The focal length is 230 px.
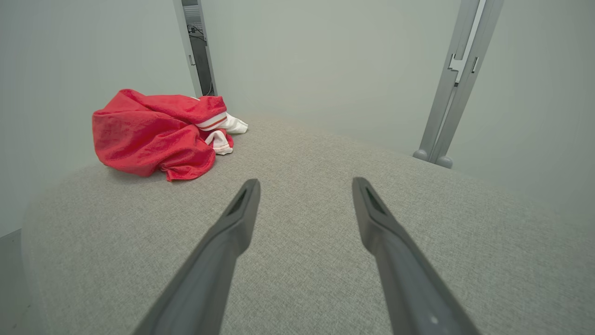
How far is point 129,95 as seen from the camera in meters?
0.36

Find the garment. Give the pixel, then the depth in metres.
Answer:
[153,135], 0.333 metres

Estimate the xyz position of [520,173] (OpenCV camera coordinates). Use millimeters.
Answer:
(553, 17, 546)

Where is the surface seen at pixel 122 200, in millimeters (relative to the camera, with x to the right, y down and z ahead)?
(-236, 47, 308)

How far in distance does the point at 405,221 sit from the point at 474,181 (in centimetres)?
16.2

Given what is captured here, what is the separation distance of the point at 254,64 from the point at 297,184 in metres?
0.78

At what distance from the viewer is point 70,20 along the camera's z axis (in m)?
0.57

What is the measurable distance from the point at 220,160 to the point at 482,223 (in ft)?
1.19

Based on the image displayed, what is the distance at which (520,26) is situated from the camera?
44.2 centimetres

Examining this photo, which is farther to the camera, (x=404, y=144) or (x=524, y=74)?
(x=404, y=144)

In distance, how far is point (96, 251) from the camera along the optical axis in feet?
0.81

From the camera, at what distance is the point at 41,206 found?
31.9 cm

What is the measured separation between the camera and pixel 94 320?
0.19 metres

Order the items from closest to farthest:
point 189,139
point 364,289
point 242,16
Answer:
point 364,289 → point 189,139 → point 242,16

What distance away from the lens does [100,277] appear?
0.725 ft

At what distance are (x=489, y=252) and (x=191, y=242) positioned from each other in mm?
301

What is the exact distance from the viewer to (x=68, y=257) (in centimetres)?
24.5

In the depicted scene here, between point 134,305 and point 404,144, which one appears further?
point 404,144
